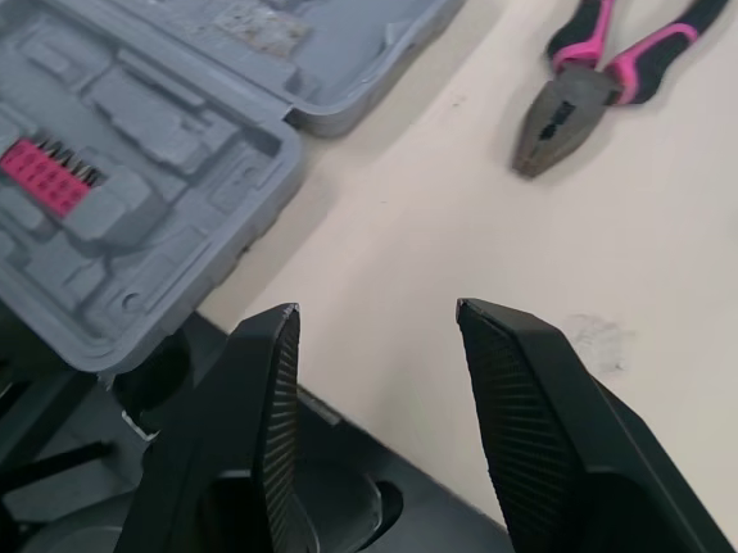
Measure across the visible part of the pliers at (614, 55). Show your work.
True size ≈ 5.0 cm
Endpoints: (570, 19), (657, 91)
Size in the image = √((657 - 570)² + (91 - 19)²) = 113 px
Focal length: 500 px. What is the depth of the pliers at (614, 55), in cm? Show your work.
Depth = focal length · true size / size in the image = 500 · 5.0 / 113 = 22.1 cm
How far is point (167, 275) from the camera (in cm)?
19.7
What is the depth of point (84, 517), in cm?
23.9
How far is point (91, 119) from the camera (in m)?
0.230
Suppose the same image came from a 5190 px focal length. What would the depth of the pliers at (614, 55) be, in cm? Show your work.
Depth = focal length · true size / size in the image = 5190 · 5.0 / 113 = 229.6 cm
